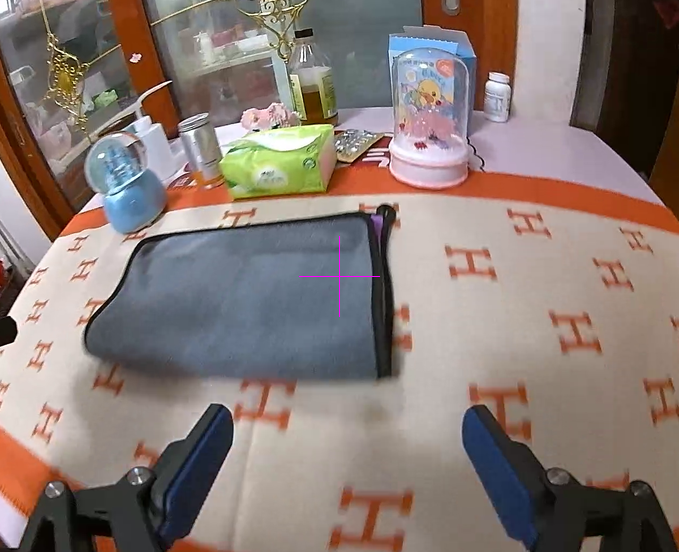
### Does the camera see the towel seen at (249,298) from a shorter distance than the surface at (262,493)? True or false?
False

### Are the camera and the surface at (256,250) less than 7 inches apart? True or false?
False

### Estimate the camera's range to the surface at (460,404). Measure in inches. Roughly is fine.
The surface at (460,404) sits 8 inches from the camera.

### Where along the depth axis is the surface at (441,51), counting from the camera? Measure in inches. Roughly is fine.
From the look of it, the surface at (441,51) is 12 inches from the camera.

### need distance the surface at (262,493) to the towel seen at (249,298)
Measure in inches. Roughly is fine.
Measured in 3D, the distance from the surface at (262,493) to the towel seen at (249,298) is 7 inches.

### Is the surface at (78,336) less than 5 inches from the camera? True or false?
False

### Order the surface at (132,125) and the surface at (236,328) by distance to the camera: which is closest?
From the camera's viewpoint, the closer of the surface at (132,125) and the surface at (236,328) is the surface at (236,328).

